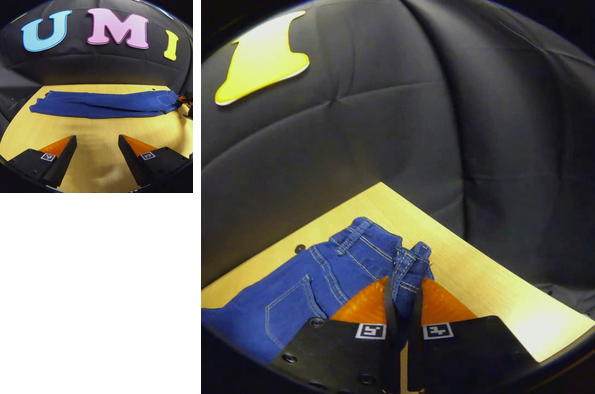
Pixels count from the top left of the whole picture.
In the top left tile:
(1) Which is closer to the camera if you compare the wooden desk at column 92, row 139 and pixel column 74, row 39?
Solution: wooden desk at column 92, row 139
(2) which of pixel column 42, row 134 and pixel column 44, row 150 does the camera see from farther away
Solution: pixel column 42, row 134
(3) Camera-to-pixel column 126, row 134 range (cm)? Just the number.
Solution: 28.6
